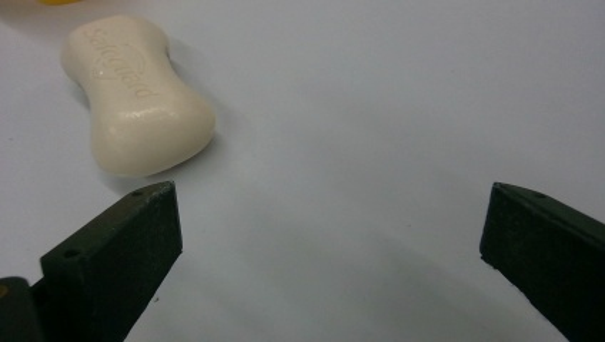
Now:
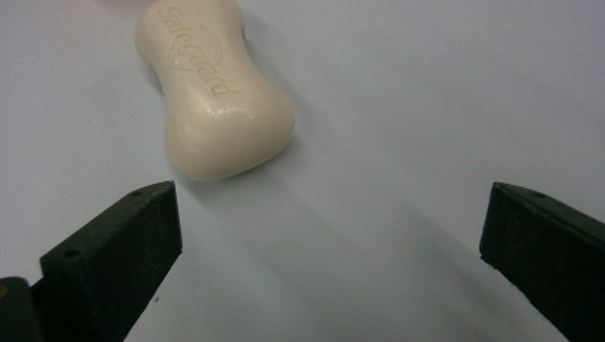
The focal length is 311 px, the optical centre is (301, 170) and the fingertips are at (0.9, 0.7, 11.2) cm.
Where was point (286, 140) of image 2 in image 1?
[208, 136]
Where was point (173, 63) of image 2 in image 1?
[98, 74]
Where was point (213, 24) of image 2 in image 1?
[137, 42]
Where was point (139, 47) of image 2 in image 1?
[65, 67]
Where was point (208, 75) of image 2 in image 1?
[131, 82]
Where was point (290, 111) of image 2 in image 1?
[210, 111]
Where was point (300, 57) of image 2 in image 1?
[222, 73]
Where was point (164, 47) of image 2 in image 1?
[90, 62]
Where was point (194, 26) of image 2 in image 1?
[119, 43]
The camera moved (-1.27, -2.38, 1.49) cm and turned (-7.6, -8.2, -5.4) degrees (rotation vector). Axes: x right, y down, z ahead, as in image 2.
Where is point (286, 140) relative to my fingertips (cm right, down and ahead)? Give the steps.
In image 1: (208, 136)
Lens distortion: small
With the camera's turn undone = (208, 136) rotated by (7.6, 8.2, 5.4) degrees = (259, 89)
Disparity in y = 89 − 140 = -51 px
Pixels from centre = 89 − 170 = -81 px
Depth = (focal length × move down − pixels from centre × move ahead) ÷ disparity = (311 × (-2.38) − (-81) × 1.49) ÷ (-51) = (-740.18 − (-120.69)) ÷ (-51) = -619.49 ÷ (-51) = 12.1 cm
Right of the camera = (x − centre x) × depth ÷ focal length = (286 − 301) × 12.1 ÷ 311 = -0.6 cm
Down from the camera = (y − centre y) × depth ÷ focal length = (140 − 170) × 12.1 ÷ 311 = -1.2 cm
From the fingertips = (right, down, depth) − fingertips = (-0.6, -1.2, 12.1) − (0.9, 0.7, 11.2) = (-1.5, -1.9, 0.9) cm
Between the fingers? maybe
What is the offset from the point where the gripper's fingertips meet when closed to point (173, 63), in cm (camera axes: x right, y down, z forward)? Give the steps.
In image 1: (98, 74)
Lens distortion: small
With the camera's turn undone = (98, 74) rotated by (7.6, 8.2, 5.4) degrees = (159, 20)
Disparity in y = 20 − 63 = -43 px
Pixels from centre = 20 − 170 = -150 px
Depth = (focal length × move down − pixels from centre × move ahead) ÷ disparity = (311 × (-2.38) − (-150) × 1.49) ÷ (-43) = (-740.18 − (-223.5)) ÷ (-43) = -516.68 ÷ (-43) = 12.0 cm
Right of the camera = (x − centre x) × depth ÷ focal length = (173 − 301) × 12.0 ÷ 311 = -4.9 cm
Down from the camera = (y − centre y) × depth ÷ focal length = (63 − 170) × 12.0 ÷ 311 = -4.1 cm
From the fingertips = (right, down, depth) − fingertips = (-4.9, -4.1, 12.0) − (0.9, 0.7, 11.2) = (-5.8, -4.8, 0.8) cm
Between the fingers? no
